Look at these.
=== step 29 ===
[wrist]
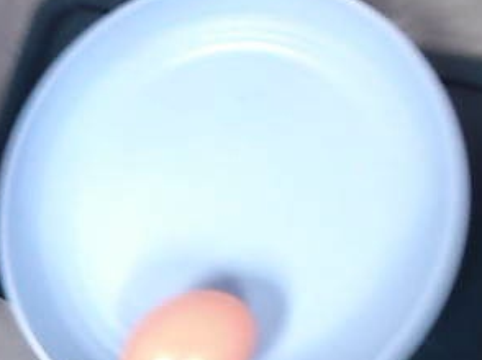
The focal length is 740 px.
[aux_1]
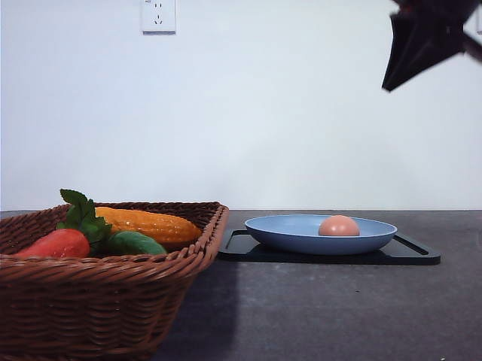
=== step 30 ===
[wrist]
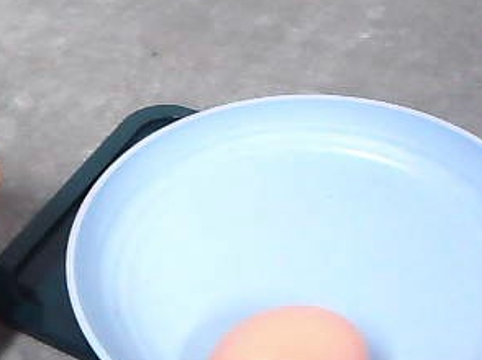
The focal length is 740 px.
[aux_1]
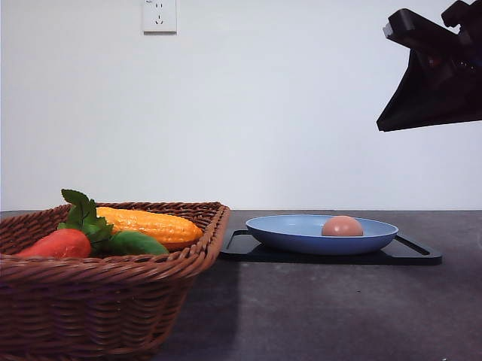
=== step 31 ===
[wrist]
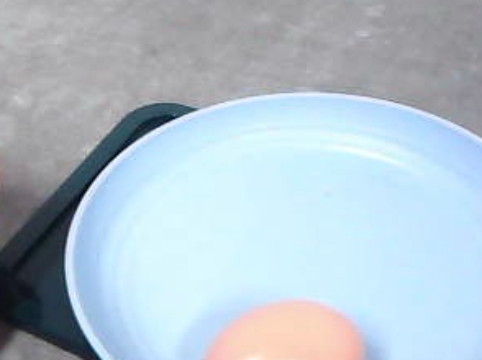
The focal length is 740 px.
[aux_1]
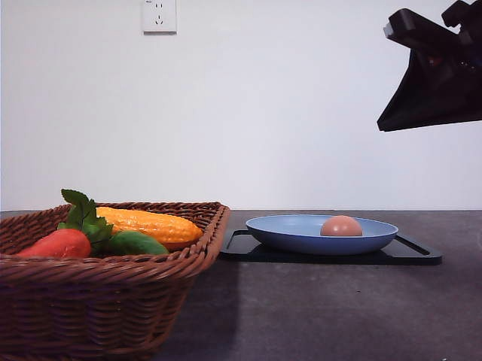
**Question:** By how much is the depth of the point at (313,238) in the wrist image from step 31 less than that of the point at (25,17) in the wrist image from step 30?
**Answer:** 17.3 cm

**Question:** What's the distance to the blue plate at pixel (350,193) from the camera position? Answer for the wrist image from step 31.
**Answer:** ~35.8 cm

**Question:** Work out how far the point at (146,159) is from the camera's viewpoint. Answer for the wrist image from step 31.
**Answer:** ~35.3 cm

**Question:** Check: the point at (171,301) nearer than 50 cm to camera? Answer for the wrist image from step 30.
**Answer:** yes

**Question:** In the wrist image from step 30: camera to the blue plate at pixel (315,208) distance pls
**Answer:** ~35.0 cm

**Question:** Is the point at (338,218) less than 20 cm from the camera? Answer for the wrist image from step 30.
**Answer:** no

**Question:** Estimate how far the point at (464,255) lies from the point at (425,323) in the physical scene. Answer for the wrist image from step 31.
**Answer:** ~3.9 cm

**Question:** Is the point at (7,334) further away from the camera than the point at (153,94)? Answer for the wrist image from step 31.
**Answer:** no

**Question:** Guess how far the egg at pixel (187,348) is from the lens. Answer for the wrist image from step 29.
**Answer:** ~28.0 cm

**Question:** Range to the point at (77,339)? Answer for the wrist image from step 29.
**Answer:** ~32.2 cm

